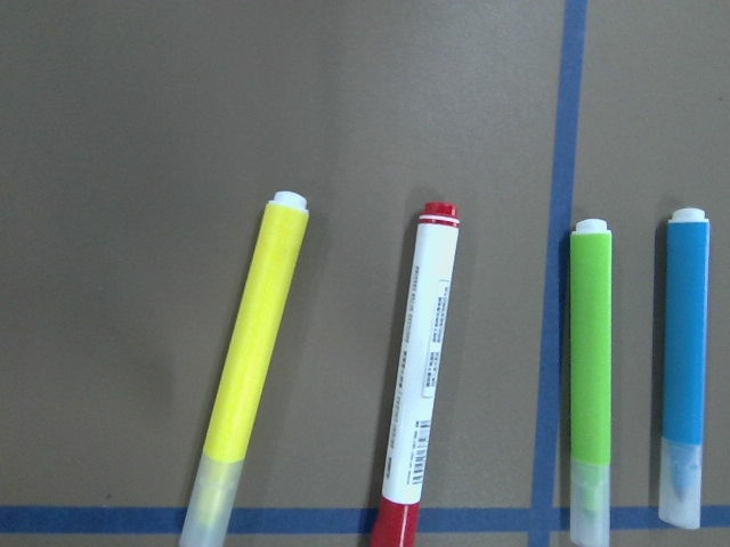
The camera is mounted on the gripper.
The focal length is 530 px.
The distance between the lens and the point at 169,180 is 0.192 meters.
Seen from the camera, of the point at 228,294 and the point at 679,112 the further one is the point at 679,112.
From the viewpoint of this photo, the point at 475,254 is 0.213 meters away.
